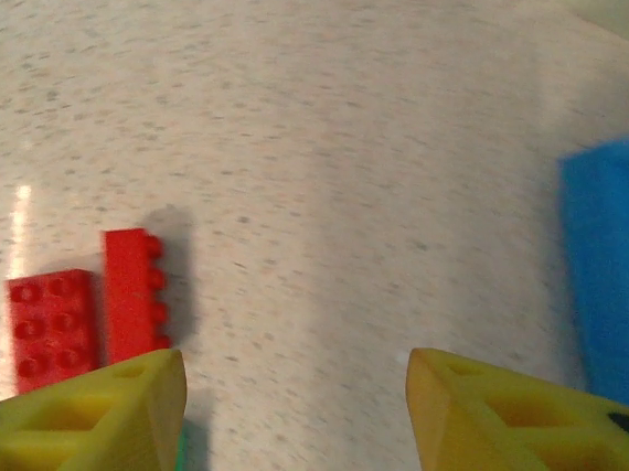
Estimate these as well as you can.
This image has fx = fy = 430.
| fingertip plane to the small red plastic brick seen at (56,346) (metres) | 0.08 |
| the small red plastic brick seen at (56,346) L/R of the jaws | left |
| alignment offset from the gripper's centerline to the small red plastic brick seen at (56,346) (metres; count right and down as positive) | [-0.11, 0.07] |
